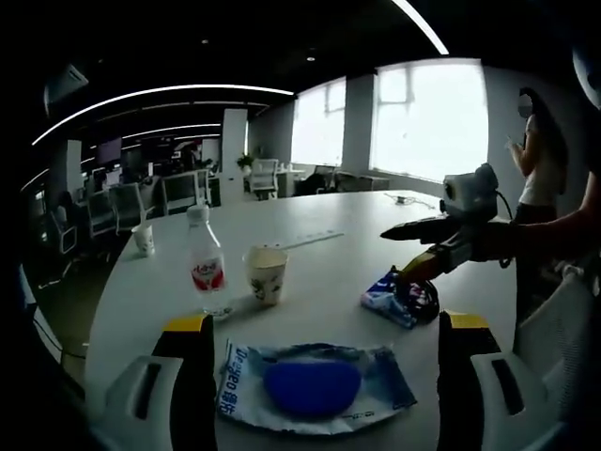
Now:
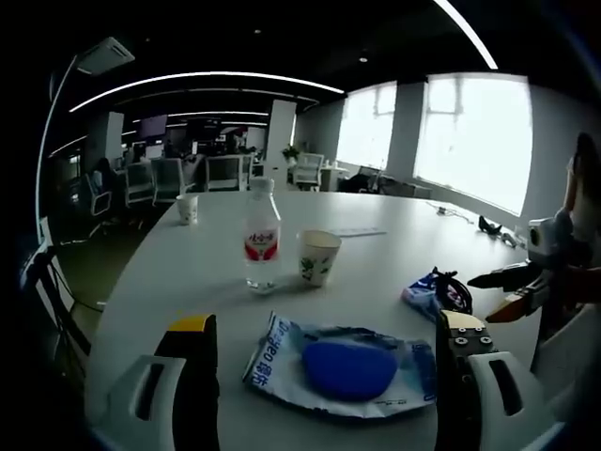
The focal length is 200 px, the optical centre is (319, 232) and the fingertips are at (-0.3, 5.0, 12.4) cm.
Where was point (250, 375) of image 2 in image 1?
[218, 404]
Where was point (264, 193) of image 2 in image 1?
[200, 222]
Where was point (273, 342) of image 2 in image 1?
[233, 370]
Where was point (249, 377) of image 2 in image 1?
[217, 406]
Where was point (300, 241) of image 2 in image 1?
[246, 263]
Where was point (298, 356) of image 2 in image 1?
[260, 381]
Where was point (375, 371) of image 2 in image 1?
[338, 386]
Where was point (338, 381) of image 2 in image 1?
[301, 402]
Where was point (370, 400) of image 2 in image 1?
[336, 416]
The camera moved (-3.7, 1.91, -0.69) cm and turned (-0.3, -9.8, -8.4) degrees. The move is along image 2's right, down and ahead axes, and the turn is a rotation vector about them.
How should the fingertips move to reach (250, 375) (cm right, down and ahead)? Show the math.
Match in image 1: (218, 404)
Lens distortion: too large to triangulate
Depth ~ 15.2 cm
Right of the camera ~ -6.9 cm
Down from the camera ~ 14.2 cm
Offset = (right, down, depth) - fingertips = (-6.9, 14.2, 15.2) - (-0.3, 5.0, 12.4) = (-6.6, 9.2, 2.8) cm
If I closed now, would that point be between the fingertips? no
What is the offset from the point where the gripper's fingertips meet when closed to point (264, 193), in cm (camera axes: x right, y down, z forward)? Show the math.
Match in image 1: (200, 222)
Lens distortion: too large to triangulate
Depth ~ 25.0 cm
Right of the camera ~ -7.2 cm
Down from the camera ~ -5.1 cm
Offset = (right, down, depth) - fingertips = (-7.2, -5.1, 25.0) - (-0.3, 5.0, 12.4) = (-6.9, -10.1, 12.6) cm
If I closed now, would that point be between the fingertips? no
